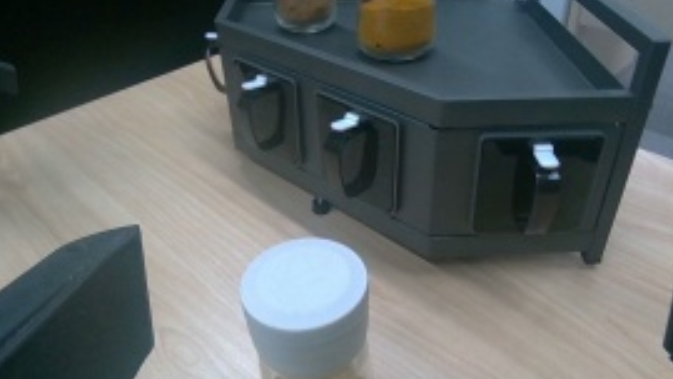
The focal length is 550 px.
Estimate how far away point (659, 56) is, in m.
0.342
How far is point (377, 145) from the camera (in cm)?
41.9
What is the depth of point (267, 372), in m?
0.266
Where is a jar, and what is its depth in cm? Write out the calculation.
Location: (305, 278)
Endpoints: (259, 368), (368, 357)
Size in the image = sqrt((368 - 259)^2 + (368 - 357)^2) = 110 px
True size ≈ 5.5 cm
Depth = focal length * true size / size in the image = 550 * 5.5 / 110 = 27.5 cm
